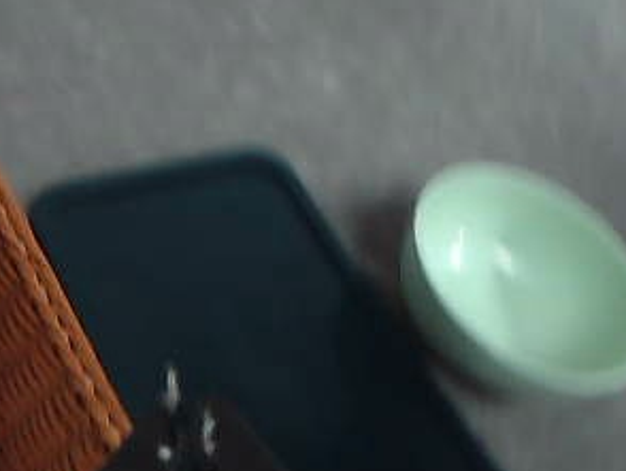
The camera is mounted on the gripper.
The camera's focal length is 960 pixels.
1. How far does the camera sit from the surface at column 39, row 222 (inches)?
It's about 18.8 inches away.
2. Distance of the surface at column 54, row 320 from the lens (inches)?
About 14.9 inches.
3. Depth reading at the surface at column 603, row 135 (inches)?
Close to 29.2 inches.
4. Compute the depth of the surface at column 335, row 367 in camera coordinates. Report lengths in inches.
19.7 inches or so.
5. The surface at column 277, row 446 or the surface at column 499, row 86, farther from camera?
My answer is the surface at column 499, row 86.
6. Find the depth of the surface at column 380, row 337. Report lengths in inches.
20.6 inches or so.
7. What is the distance between the surface at column 603, row 135 and the surface at column 54, row 320, measured point to point (inches)?
19.4 inches or so.
